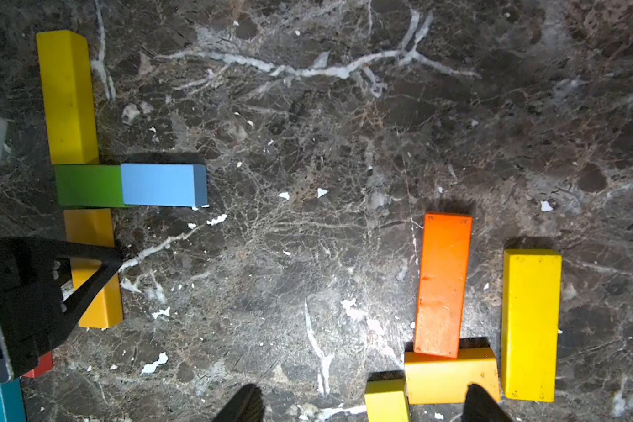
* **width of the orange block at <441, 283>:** 28 mm
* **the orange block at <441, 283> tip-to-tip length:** 89 mm
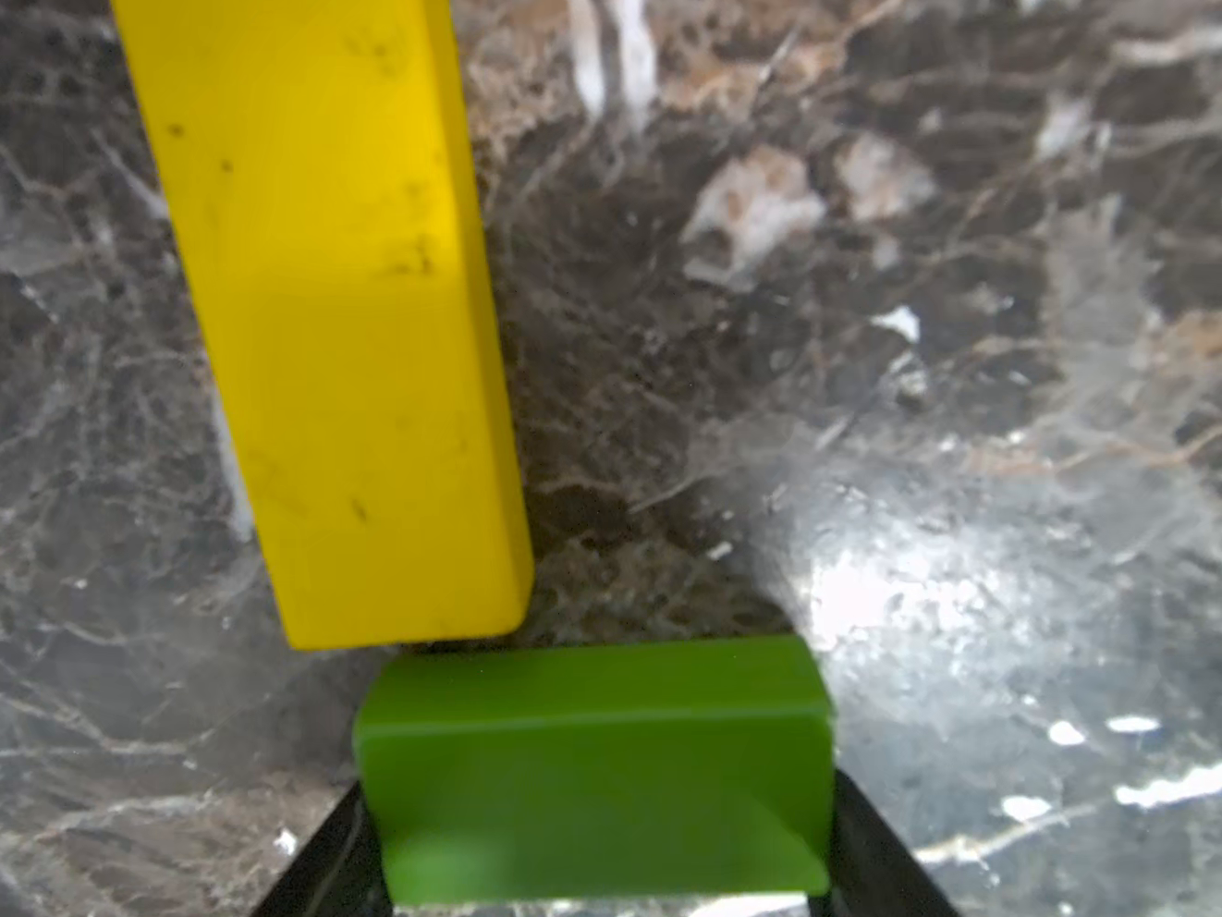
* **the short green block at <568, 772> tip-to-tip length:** 58 mm
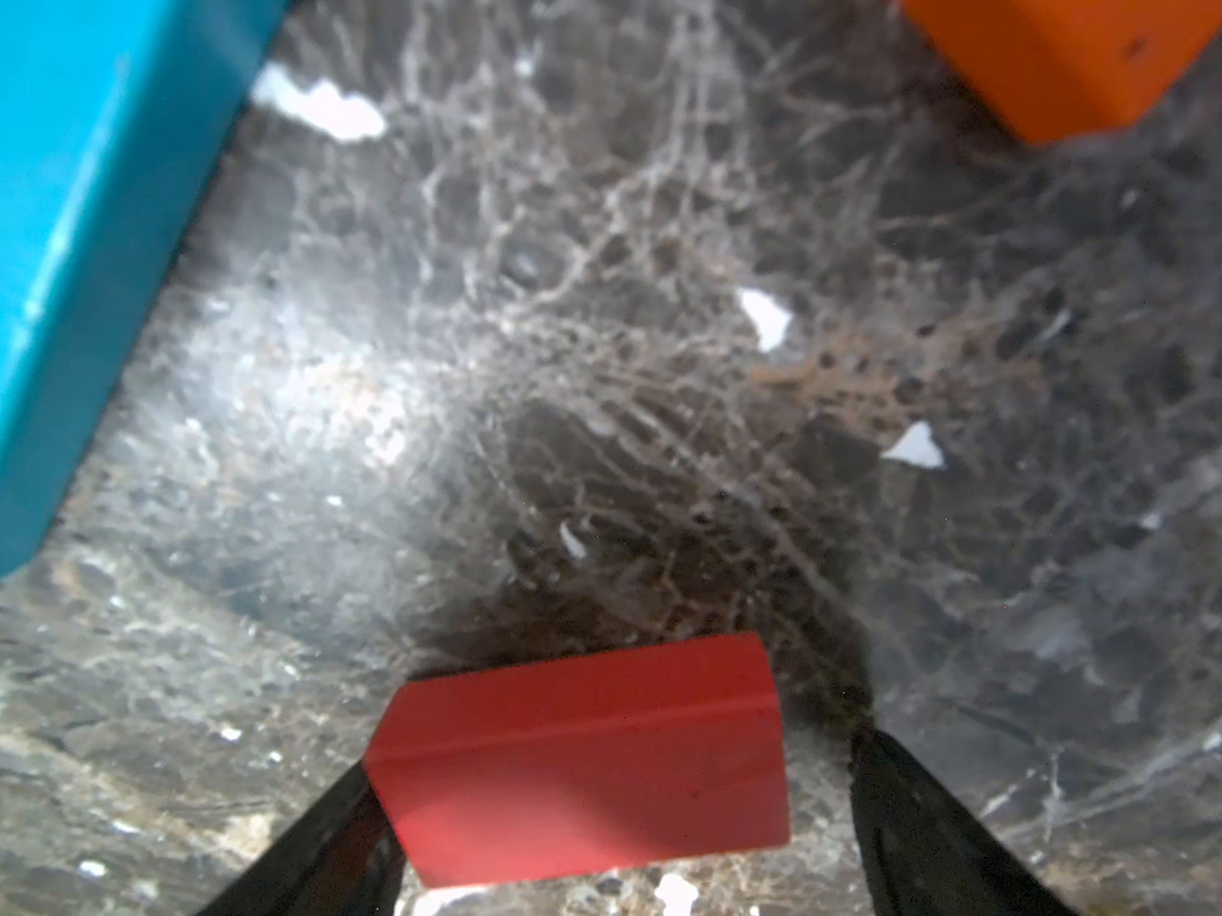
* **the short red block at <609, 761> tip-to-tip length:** 59 mm
